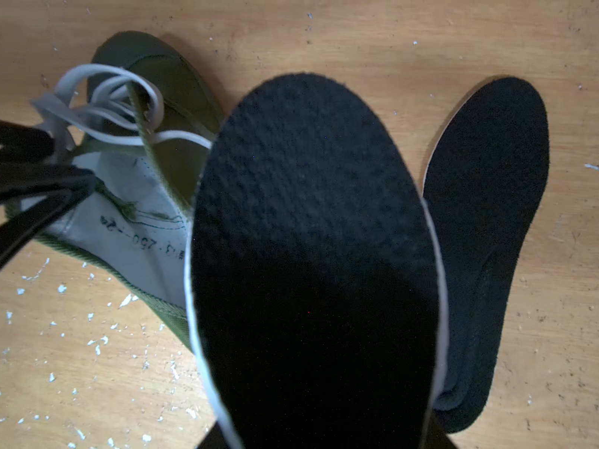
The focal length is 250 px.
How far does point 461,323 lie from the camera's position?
0.17m

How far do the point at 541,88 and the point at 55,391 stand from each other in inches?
19.03

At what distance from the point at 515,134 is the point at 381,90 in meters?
0.10

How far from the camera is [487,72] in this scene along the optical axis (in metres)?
0.18

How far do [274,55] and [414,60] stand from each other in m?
0.12

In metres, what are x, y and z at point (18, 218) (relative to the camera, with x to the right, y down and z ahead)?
(-0.119, -0.002, 0.115)

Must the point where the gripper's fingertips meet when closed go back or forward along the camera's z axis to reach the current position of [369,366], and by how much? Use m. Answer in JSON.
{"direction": "back", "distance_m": 0.043}

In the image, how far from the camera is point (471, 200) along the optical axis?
17.6 centimetres

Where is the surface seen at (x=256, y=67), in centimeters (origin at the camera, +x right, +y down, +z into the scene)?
(-3.7, -12.9, 22.4)

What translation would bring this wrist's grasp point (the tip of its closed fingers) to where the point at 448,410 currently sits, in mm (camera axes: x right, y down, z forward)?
(99, 73, 78)

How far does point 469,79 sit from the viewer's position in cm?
18.4

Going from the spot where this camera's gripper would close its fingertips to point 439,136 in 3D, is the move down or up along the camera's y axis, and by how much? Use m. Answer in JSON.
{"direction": "up", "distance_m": 0.113}

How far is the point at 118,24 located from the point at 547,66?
378 millimetres

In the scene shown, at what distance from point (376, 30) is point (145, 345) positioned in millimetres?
323

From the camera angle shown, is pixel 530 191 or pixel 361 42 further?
pixel 361 42

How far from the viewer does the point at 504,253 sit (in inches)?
6.63

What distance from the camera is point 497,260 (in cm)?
16.9

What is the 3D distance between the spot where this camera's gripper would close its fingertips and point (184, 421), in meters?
0.20

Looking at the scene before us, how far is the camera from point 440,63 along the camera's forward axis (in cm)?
18.9

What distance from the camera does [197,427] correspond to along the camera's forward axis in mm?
220

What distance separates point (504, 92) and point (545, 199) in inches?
3.09

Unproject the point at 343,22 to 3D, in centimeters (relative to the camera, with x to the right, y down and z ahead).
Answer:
(3.7, -15.8, 20.8)

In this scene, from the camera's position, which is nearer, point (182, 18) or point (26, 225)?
point (26, 225)

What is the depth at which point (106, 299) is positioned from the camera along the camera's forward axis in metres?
0.25

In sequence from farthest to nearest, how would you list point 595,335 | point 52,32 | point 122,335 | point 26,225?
point 52,32, point 122,335, point 595,335, point 26,225

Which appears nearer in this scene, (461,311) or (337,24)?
(461,311)

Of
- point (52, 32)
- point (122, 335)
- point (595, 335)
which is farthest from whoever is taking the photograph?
point (52, 32)
